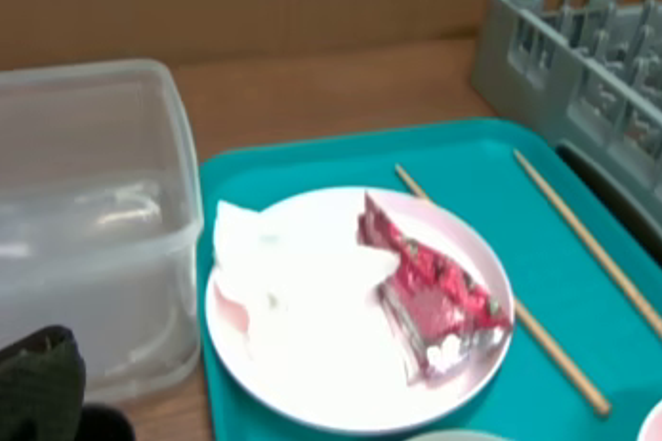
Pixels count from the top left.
[request] To spot the teal tray at (529,407) near the beginning of an edge-to-edge sweep of the photo, should the sweep begin at the right or left edge?
[reply] right
[request] If you read the photo like a line of Hebrew text, does the red wrapper at (445,312) come after or before the middle?
[reply] before
[request] Hit the teal tray at (529,407) sideways toward the farthest side edge of the frame. Which way is that, right or left?
[reply] left
